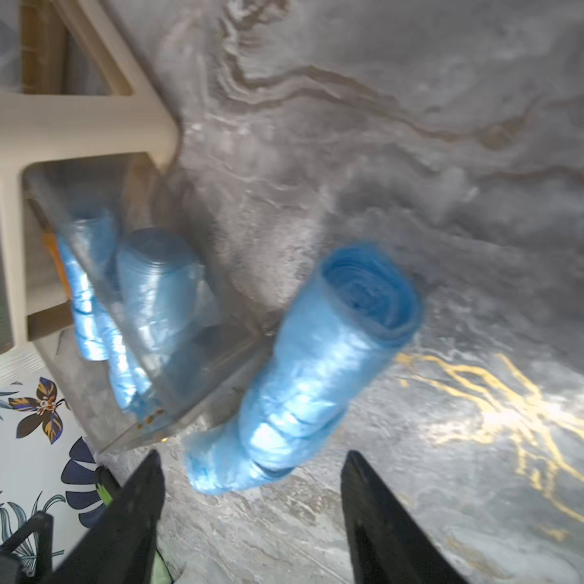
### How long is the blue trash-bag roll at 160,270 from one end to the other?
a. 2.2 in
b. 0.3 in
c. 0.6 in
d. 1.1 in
a

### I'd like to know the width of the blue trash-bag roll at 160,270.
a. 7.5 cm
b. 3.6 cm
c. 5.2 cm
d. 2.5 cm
b

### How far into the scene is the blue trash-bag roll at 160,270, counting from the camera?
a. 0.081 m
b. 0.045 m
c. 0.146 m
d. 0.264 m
c

